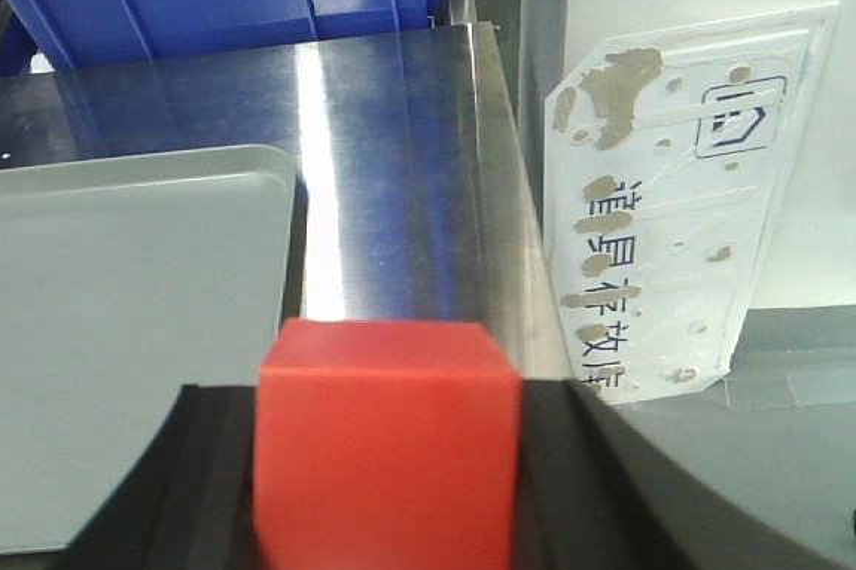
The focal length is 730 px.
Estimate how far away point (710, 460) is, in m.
1.107
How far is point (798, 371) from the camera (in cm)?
118.4
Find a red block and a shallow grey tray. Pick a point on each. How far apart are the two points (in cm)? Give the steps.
Red block: at (387, 447), depth ~ 9.4 cm
Shallow grey tray: at (73, 290), depth ~ 39.8 cm
Difference in the image plane ~ 16.7 cm
Depth difference = 39.8 - 9.4 = 30.4 cm
Straight-line distance = sqrt(difference in the image plane**2 + depth difference**2) = sqrt(16.7**2 + 30.4**2) = 34.7 cm
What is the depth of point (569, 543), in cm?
8.3
